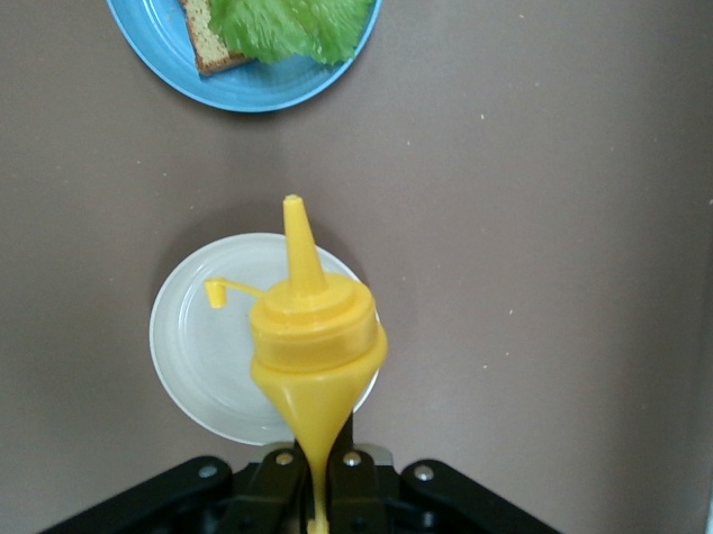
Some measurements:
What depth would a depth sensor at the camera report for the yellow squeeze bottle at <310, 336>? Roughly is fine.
~12 cm
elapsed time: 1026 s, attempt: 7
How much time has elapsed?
1026 s
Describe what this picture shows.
A black gripper holds a yellow squeeze bottle above a grey-brown surface, with an empty white dish behind it and a blue plate of bread and lettuce at the top.
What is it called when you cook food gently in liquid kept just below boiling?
Simmering
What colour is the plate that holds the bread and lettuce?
Blue
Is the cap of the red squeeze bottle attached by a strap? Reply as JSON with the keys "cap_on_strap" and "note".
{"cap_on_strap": true, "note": "The squeeze bottle is yellow, not red."}
